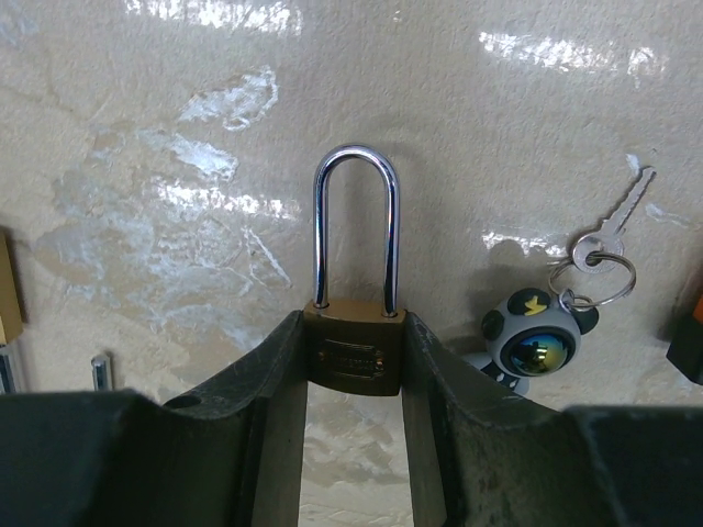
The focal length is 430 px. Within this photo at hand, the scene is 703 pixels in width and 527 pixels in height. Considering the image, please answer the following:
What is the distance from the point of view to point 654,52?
10.8 cm

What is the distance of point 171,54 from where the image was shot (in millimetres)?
124

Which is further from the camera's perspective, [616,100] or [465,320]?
[465,320]

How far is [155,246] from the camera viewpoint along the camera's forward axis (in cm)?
15.1

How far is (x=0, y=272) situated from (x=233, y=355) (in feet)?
0.289

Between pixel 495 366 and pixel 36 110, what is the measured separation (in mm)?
166

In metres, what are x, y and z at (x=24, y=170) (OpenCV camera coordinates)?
(-0.114, -0.034, 0.145)

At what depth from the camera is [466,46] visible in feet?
0.371

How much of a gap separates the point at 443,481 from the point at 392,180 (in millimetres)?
78

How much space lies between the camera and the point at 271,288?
15.2 cm

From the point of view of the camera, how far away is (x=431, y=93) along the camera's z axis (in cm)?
11.9

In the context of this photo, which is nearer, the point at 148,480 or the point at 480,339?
the point at 148,480

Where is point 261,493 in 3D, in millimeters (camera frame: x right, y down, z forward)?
(-18, 42, 80)

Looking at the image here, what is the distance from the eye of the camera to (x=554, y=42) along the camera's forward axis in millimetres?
110

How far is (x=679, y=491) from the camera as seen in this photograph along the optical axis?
0.097 ft

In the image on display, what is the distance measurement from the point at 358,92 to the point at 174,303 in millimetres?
101

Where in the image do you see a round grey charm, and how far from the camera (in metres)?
(533,335), 0.122 metres

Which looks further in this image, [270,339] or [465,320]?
[465,320]
